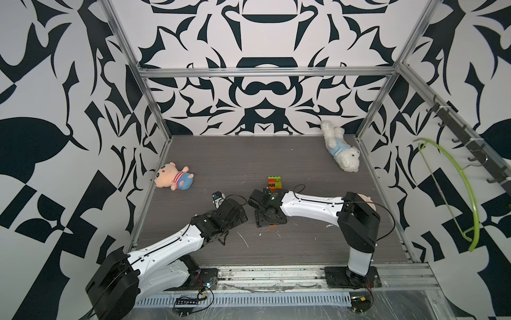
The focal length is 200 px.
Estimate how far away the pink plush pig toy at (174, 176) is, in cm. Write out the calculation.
Real size ≈ 18.3 cm
Edges: (154, 172), (193, 180)
Apparent size = √((193 − 154)² + (180 − 172)²) = 40 px
Depth = focal length × real size ÷ apparent size = 200 × 18.3 ÷ 40 = 91.5 cm
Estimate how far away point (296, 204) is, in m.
0.57
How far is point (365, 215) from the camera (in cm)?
51.2
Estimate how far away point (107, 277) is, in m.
0.42
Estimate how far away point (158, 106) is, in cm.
110.5
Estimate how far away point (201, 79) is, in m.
0.99
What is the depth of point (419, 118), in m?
0.83
